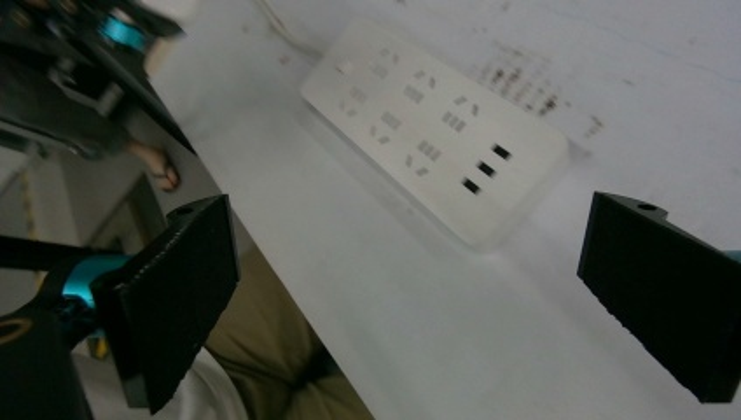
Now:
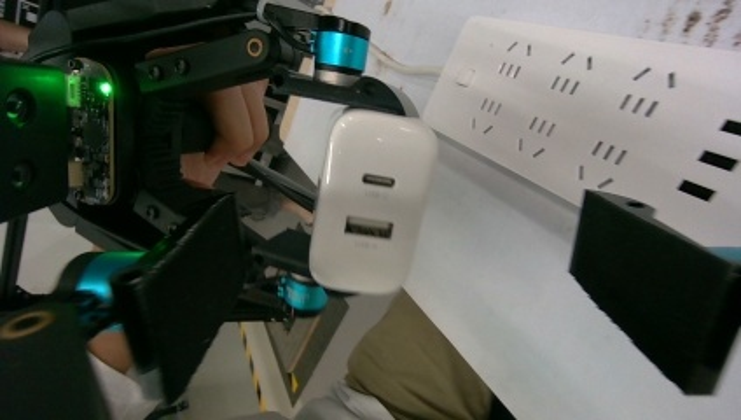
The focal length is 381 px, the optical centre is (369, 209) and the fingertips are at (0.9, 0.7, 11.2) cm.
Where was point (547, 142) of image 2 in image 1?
[392, 134]
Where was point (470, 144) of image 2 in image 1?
[335, 121]
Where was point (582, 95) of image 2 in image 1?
[423, 105]
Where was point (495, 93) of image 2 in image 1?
[363, 85]
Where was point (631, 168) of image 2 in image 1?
[441, 165]
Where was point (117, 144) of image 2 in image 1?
out of view
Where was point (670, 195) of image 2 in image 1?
[457, 186]
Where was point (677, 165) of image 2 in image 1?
[465, 168]
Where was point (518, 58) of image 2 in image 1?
[386, 63]
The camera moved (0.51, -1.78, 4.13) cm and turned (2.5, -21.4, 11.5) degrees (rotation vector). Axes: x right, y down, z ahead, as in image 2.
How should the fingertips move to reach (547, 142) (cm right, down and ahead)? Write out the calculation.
Match in image 1: (392, 134)
Lens distortion: small, but the point shifts too little to triangulate reliably
Depth ≈ 21.7 cm
Right of the camera = (x − centre x) × depth / focal length = (547 − 369) × 21.7 / 381 = 10.1 cm
Down from the camera = (y − centre y) × depth / focal length = (142 − 209) × 21.7 / 381 = -3.8 cm
Offset = (right, down, depth) − fingertips = (10.1, -3.8, 21.7) − (0.9, 0.7, 11.2) = (9.2, -4.5, 10.5) cm
Would the fingertips close on that exact spot? no
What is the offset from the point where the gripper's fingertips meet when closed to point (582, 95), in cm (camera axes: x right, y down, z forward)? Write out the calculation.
Match in image 1: (423, 105)
Lens distortion: small, but the point shifts too little to triangulate reliably
Depth ≈ 20.5 cm
Right of the camera ≈ 11.6 cm
Down from the camera ≈ -6.2 cm
Offset = (right, down, depth) − fingertips = (11.6, -6.2, 20.5) − (0.9, 0.7, 11.2) = (10.7, -6.9, 9.3) cm
Would the fingertips close on that exact spot? no
